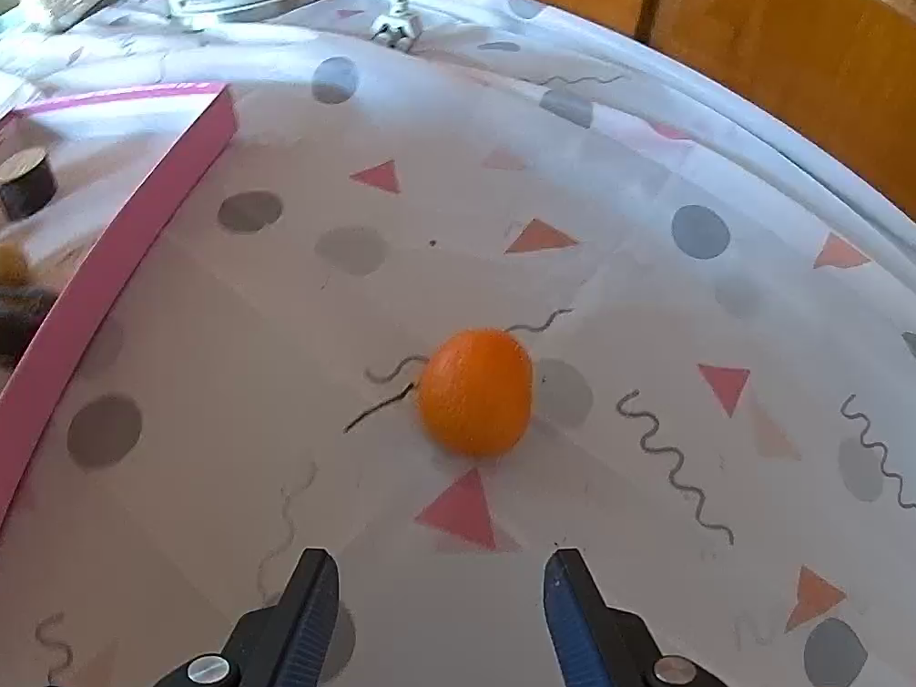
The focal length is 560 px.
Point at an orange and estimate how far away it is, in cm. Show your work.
Location: (474, 391)
Opposite edges: (474, 330), (474, 456)
Apparent size = 456 − 330 = 126 px
Physical size ≈ 3.9 cm
Depth = focal length × physical size / apparent size = 560 × 3.9 / 126 = 17.3 cm
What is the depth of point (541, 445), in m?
0.20
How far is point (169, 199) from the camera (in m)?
0.23
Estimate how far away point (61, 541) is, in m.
0.16
